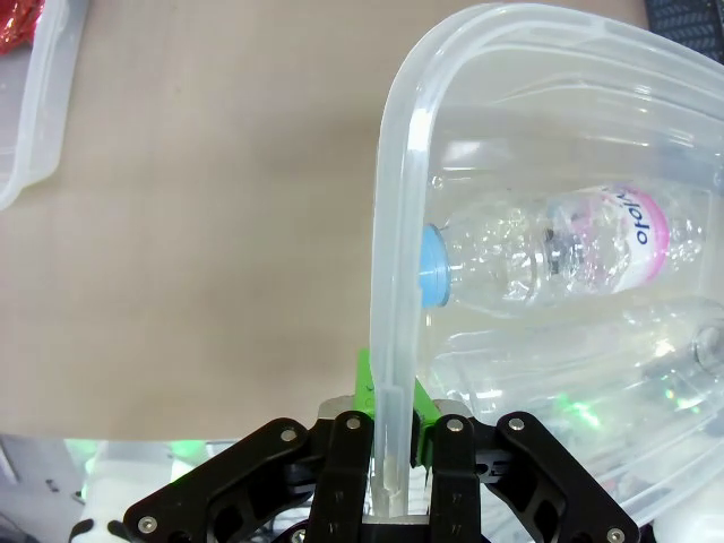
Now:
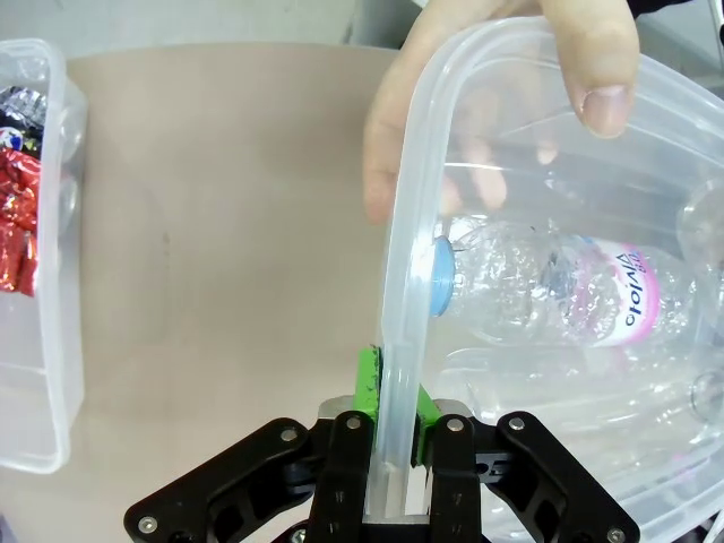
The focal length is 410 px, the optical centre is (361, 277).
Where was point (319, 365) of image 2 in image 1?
[318, 118]
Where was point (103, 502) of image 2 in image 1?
[62, 320]
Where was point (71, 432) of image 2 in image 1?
[38, 223]
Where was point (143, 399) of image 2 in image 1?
[122, 165]
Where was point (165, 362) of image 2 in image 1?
[153, 117]
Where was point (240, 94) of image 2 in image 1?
out of view
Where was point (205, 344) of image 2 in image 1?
[198, 93]
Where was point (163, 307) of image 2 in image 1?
[159, 58]
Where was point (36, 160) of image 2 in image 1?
out of view
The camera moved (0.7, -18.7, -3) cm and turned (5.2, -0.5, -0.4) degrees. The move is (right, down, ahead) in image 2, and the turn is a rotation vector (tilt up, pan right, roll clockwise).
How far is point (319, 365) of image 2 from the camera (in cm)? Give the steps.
Same point in image 1: (318, 118)
Lens distortion: too large to triangulate
Estimated depth ≈ 37.2 cm
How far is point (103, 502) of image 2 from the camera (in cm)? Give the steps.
Same point in image 1: (62, 320)
Lens distortion: too large to triangulate
Estimated depth ≈ 34.9 cm
